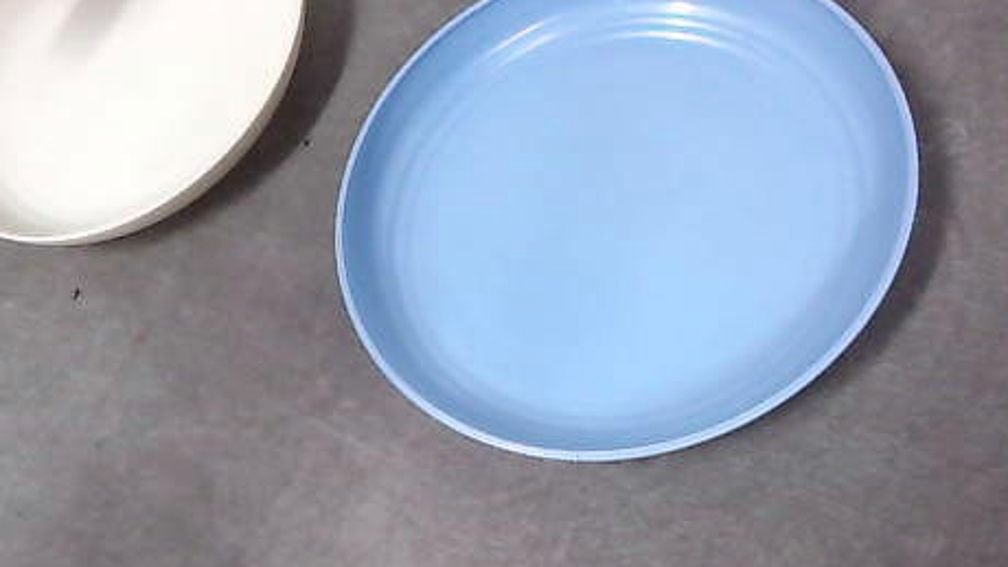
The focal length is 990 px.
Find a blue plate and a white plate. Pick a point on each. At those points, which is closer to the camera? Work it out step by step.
Blue plate: pixel (634, 202), depth ~ 36.4 cm
White plate: pixel (121, 58), depth ~ 46.5 cm
Comparison: 36.4 < 46.5
Closer to the camera: blue plate
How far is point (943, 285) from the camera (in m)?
0.324
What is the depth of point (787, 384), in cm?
30.8
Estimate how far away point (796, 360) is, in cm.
31.5
